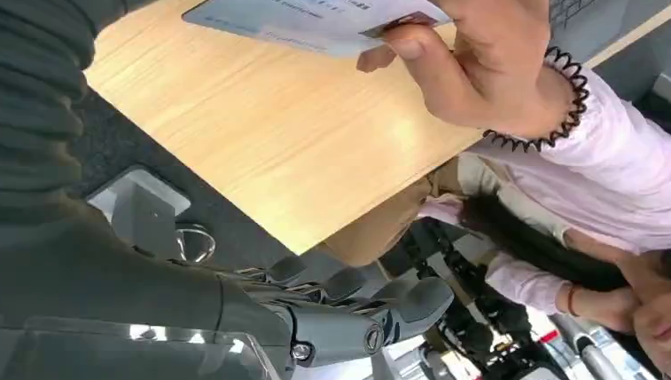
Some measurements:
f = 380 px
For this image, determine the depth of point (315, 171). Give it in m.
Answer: Depth: 0.523 meters.
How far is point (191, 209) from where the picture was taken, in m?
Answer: 1.499 meters.
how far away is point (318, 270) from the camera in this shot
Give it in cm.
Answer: Looks like 224.2 centimeters.
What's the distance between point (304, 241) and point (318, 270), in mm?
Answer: Looks like 1657 millimeters.
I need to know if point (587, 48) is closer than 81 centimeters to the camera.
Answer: Yes.
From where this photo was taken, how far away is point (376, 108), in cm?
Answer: The depth is 48.8 centimeters.
